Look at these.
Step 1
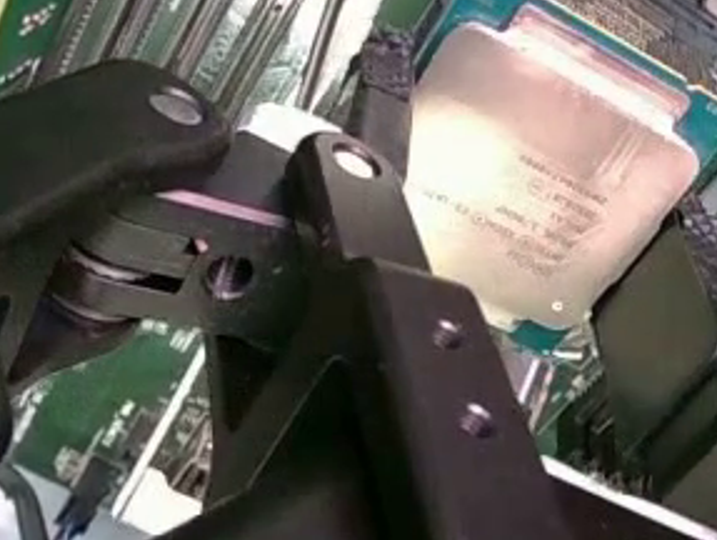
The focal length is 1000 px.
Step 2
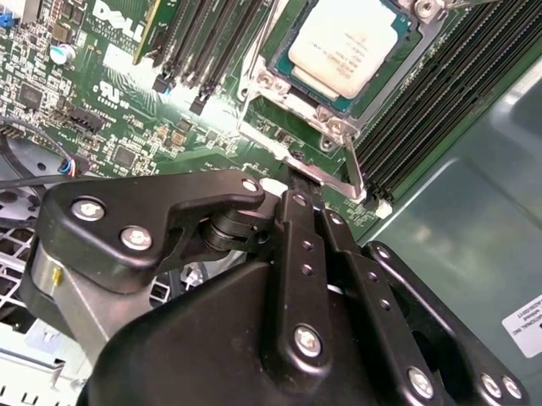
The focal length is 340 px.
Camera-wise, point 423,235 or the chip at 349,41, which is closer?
chip at 349,41

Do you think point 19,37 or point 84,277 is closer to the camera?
point 84,277

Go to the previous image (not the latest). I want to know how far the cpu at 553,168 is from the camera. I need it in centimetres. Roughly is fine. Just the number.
14

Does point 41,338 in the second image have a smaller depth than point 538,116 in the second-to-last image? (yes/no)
no

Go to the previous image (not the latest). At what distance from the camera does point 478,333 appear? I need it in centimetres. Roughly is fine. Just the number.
9

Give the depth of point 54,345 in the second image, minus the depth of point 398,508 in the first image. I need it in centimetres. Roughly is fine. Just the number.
11

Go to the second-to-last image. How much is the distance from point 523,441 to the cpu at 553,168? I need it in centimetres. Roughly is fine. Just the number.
7

